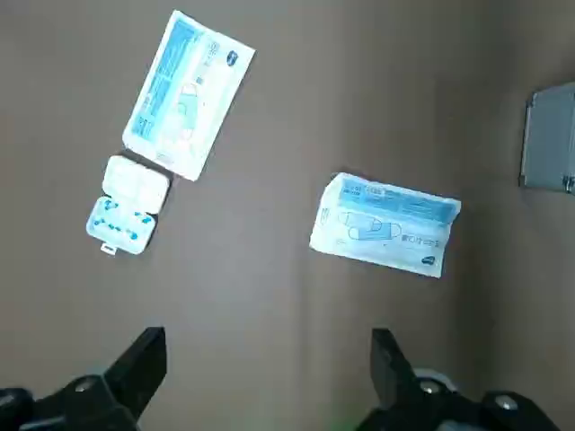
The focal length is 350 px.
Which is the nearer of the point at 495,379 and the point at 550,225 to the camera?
the point at 550,225

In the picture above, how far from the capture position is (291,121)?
1.969 ft

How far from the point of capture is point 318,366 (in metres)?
0.678

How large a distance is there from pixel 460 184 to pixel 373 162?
160 millimetres

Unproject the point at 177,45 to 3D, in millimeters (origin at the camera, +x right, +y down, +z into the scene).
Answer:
(-187, -293, 579)

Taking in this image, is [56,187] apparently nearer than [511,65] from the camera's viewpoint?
No

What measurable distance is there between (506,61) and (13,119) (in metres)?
0.855

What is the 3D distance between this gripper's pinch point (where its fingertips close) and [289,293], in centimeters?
50.5

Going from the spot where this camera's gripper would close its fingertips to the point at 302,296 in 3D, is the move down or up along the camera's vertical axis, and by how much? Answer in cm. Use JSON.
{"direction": "down", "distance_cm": 9.2}

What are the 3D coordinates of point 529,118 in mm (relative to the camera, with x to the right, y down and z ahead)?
(404, -172, 580)

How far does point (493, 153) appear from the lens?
60.1 centimetres

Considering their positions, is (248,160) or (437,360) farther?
(437,360)

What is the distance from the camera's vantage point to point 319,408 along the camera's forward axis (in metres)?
0.693

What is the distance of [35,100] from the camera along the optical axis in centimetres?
60.4

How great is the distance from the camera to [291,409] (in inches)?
27.40

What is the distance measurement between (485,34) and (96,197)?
0.727 m

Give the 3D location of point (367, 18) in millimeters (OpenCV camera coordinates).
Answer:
(130, -333, 569)

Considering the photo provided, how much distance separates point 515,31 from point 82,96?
29.07 inches

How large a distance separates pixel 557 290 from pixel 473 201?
0.237 m

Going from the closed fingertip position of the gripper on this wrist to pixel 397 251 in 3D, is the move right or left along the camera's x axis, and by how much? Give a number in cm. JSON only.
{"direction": "right", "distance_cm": 20.2}

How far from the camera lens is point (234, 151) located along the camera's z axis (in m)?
0.611

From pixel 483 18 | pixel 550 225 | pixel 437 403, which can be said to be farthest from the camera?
pixel 550 225

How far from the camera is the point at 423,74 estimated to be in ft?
1.907

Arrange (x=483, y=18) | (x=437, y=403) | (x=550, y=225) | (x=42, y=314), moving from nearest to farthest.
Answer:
(x=437, y=403) < (x=483, y=18) < (x=550, y=225) < (x=42, y=314)

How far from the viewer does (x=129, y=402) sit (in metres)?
0.111

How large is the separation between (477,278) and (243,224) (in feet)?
1.449

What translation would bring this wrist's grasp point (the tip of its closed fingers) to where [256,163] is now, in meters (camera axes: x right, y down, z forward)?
(-0.049, -0.150, 0.458)
